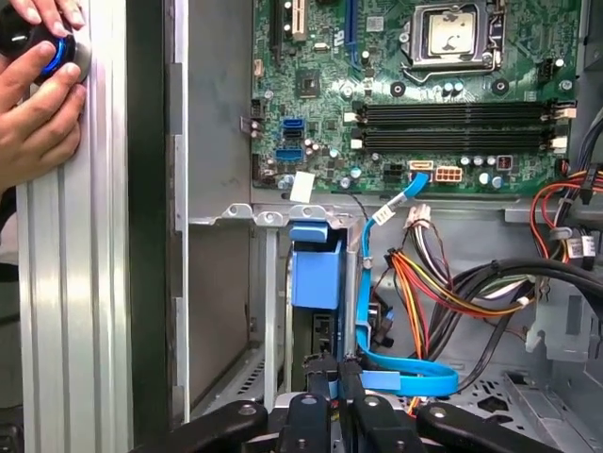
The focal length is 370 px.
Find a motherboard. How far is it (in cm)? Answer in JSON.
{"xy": [378, 93], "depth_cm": 30.1}
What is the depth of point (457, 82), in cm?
28.8
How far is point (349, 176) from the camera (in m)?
0.31
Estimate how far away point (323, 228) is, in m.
0.17
